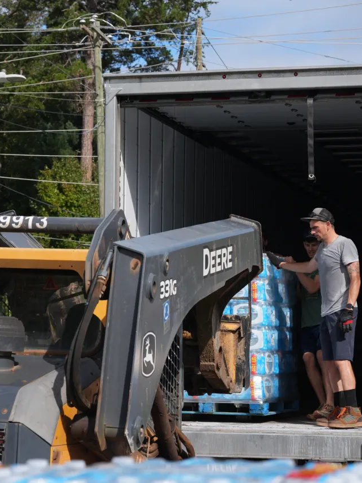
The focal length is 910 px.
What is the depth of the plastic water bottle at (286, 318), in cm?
818.0
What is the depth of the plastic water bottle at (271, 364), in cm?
775.8
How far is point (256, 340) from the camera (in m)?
7.590
